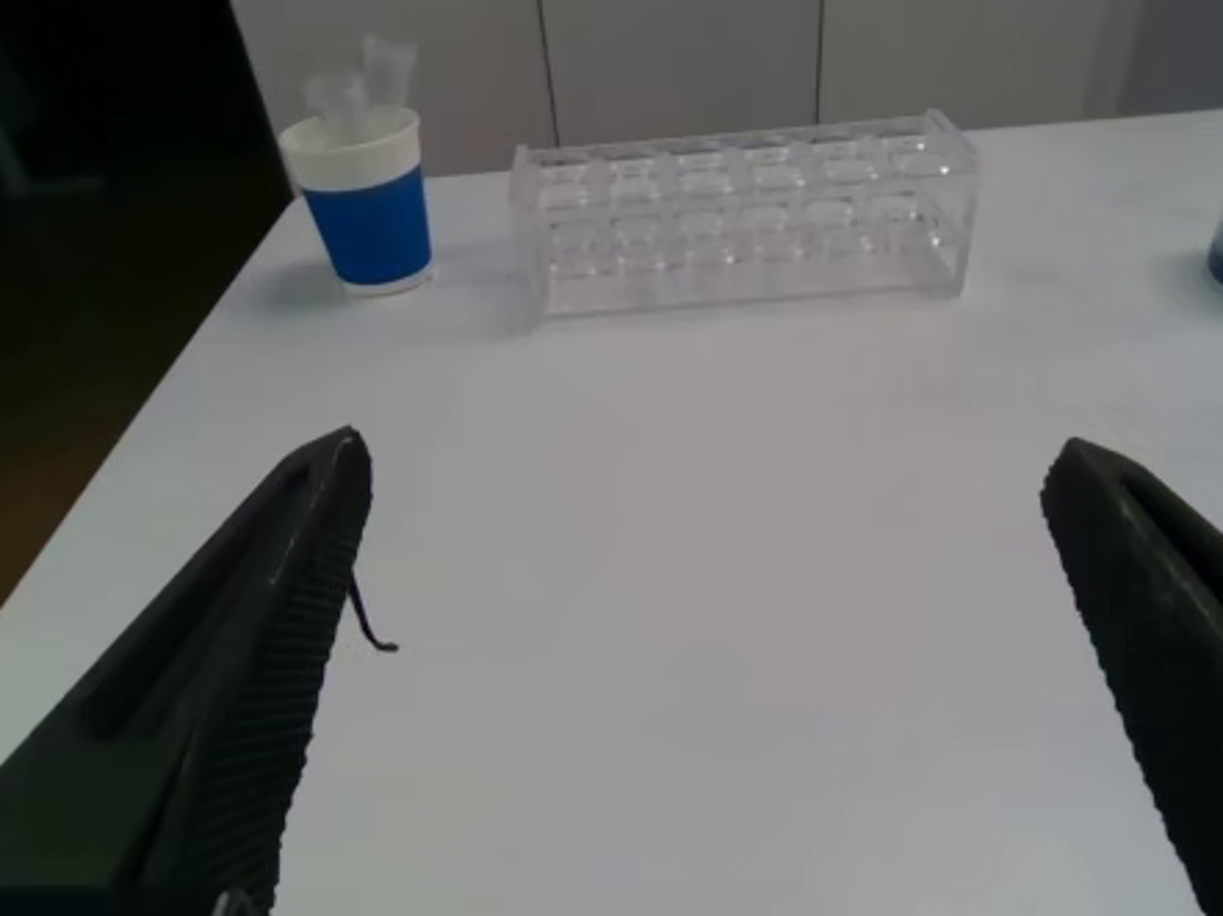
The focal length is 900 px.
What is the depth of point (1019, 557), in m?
0.329
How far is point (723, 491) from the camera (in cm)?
37.2
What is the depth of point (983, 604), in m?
0.314
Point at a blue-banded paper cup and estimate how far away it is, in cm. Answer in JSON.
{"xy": [358, 181], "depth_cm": 48.7}
